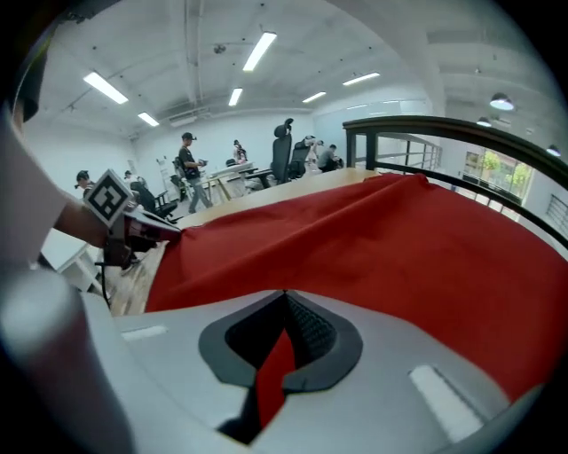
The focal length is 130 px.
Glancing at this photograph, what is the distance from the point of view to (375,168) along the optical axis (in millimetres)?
646

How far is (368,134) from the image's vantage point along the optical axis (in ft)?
1.881

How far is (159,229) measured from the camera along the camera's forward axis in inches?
7.38

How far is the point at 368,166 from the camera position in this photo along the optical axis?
66.2 centimetres

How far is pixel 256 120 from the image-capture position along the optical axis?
4938 mm

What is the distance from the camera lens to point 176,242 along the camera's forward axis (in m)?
0.230

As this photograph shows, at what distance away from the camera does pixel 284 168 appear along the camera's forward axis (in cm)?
124.0

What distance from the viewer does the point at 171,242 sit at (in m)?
0.231
